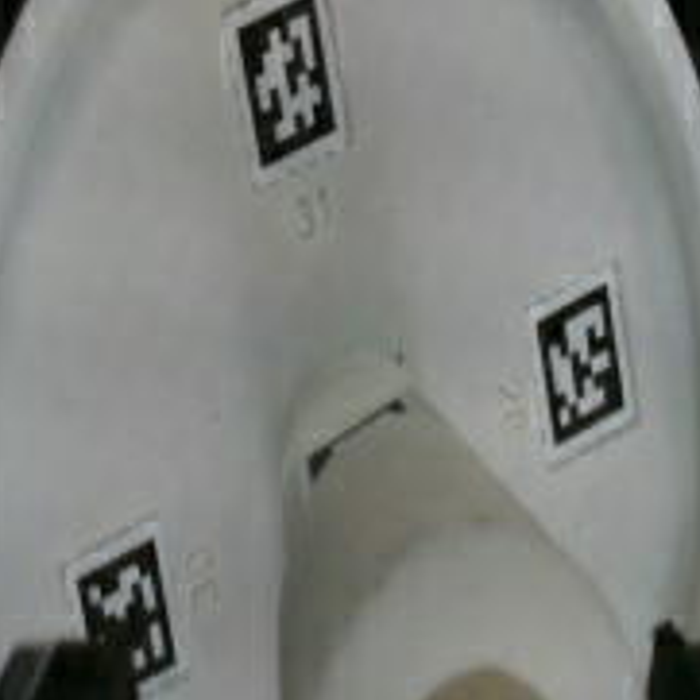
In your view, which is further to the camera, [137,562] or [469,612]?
[137,562]

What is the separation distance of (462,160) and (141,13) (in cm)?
8.1

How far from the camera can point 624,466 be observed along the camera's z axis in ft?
0.55

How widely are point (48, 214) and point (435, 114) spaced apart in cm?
9.6

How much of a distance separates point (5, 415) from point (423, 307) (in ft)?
0.34

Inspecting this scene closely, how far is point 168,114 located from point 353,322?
0.05 m

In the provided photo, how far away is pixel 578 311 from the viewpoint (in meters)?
0.16

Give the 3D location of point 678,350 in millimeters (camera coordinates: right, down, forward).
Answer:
(88, 0, 165)

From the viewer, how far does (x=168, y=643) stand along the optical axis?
15.7 cm

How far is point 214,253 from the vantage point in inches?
6.01

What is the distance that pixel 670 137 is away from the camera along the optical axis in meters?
0.15

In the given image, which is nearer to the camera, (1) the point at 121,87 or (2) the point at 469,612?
(2) the point at 469,612

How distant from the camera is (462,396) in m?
0.16

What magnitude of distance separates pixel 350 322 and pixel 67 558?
0.08 meters

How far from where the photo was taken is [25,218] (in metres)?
0.14

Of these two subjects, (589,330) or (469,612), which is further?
(589,330)

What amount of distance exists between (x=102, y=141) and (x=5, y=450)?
0.159 feet

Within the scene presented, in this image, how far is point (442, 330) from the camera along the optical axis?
0.16 meters

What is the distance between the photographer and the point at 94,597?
154mm

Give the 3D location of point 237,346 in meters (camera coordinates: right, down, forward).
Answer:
(-0.028, -0.001, 0.154)

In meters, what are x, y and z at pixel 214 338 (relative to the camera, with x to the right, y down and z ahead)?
(-0.034, -0.002, 0.154)
